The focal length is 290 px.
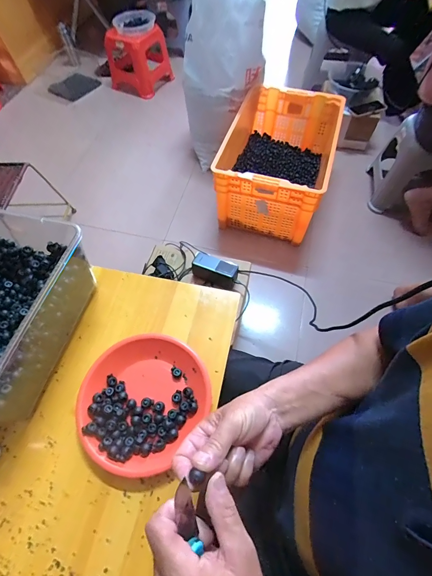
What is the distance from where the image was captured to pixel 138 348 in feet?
1.566

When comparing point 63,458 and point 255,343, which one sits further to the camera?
point 255,343

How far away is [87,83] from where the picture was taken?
5.989 ft

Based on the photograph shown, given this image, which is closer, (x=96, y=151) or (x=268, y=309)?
(x=268, y=309)

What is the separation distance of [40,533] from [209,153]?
4.558 ft

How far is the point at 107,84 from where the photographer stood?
183.3 cm

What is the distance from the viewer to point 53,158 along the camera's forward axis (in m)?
1.678

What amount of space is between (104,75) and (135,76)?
26.9 centimetres

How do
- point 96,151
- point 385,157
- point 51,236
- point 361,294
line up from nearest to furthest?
point 361,294 → point 51,236 → point 385,157 → point 96,151

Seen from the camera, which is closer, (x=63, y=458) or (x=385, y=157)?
(x=63, y=458)

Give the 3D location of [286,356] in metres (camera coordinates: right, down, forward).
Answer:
(0.245, 0.237, 1.022)

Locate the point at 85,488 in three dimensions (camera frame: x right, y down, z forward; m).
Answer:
(-0.182, 0.278, 0.408)

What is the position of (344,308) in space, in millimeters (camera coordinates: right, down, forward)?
(500, 81, 1144)

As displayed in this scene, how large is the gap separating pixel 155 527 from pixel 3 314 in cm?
42.3

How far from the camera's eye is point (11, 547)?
37.7 centimetres

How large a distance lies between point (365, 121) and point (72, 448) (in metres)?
1.764

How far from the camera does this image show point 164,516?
24.4 cm

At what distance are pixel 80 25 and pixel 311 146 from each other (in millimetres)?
1771

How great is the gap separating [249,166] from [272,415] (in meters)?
1.202

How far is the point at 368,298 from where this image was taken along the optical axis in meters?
1.146

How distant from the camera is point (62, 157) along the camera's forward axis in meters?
1.694

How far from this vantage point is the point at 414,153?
121.0 centimetres

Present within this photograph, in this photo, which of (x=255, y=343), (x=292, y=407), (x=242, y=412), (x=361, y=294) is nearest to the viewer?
(x=242, y=412)
